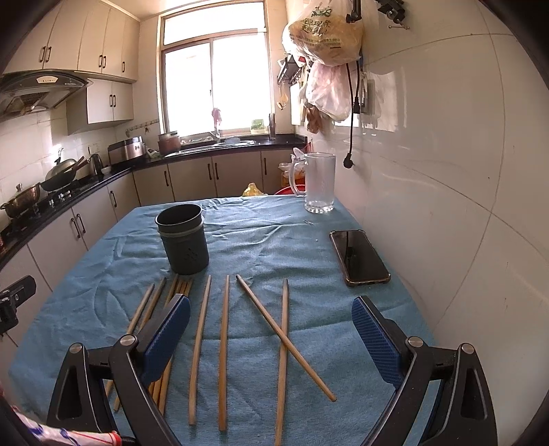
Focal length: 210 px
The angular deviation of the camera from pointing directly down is 63 deg.
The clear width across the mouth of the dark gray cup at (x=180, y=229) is 2.8 inches.
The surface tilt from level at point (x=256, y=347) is 0 deg.
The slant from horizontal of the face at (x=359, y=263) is 4 deg.
